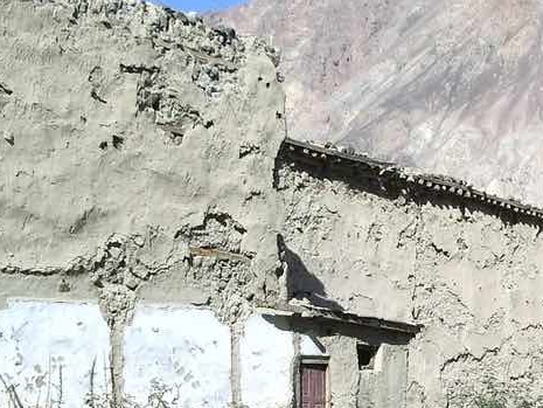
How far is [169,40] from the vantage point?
1254 cm

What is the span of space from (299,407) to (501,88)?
55906mm

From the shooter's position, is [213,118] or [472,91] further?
[472,91]

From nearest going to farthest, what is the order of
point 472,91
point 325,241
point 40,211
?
point 40,211, point 325,241, point 472,91

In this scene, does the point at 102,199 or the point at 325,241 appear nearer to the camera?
the point at 102,199

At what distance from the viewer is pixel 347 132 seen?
226 ft

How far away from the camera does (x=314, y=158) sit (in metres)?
14.4

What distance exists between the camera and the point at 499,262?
55.6 feet

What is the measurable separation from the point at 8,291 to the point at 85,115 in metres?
2.15

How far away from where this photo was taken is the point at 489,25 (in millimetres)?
72060

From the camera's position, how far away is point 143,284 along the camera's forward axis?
11.6 m

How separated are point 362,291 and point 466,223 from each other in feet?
8.78

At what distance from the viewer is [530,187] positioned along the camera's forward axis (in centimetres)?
5651

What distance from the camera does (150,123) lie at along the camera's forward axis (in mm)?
12117

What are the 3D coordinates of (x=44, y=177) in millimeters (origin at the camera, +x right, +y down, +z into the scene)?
(-2328, -264, 11062)

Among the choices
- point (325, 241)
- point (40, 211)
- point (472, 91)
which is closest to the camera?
point (40, 211)

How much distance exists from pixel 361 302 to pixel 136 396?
4567 mm

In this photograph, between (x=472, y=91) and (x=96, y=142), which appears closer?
(x=96, y=142)

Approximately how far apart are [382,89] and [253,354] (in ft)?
206

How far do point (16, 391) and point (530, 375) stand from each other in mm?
9616

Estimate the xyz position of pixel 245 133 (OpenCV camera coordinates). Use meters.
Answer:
(-0.31, -0.85, 12.93)

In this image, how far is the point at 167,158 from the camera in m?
12.2

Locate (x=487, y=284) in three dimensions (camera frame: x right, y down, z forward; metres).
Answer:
(3.51, 1.30, 16.62)
